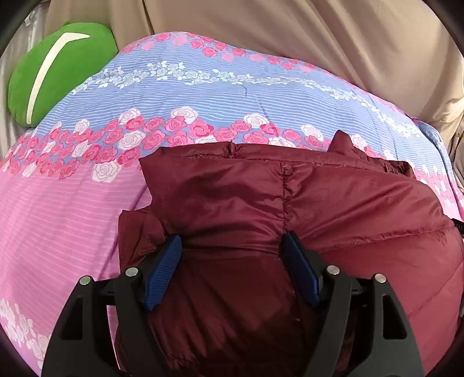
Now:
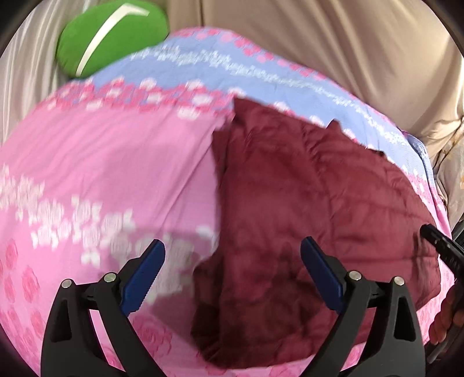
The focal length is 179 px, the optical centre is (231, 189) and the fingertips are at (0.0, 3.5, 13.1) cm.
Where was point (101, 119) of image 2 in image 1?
[29, 192]
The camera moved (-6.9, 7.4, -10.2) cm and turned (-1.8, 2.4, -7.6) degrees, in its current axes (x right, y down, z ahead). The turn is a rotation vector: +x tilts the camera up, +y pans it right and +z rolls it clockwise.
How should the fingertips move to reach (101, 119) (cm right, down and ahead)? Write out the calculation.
Match in image 1: (29, 192)
Lens distortion: too large to triangulate
Estimated depth ≈ 21.0 cm
Right of the camera ≈ -20.5 cm
Down from the camera ≈ -10.9 cm
From the fingertips = (right, down, depth) − fingertips = (-20.5, -10.9, 21.0) − (0.0, 3.5, 13.1) = (-20.5, -14.4, 7.9) cm
Would closing now pinch that exact spot? no
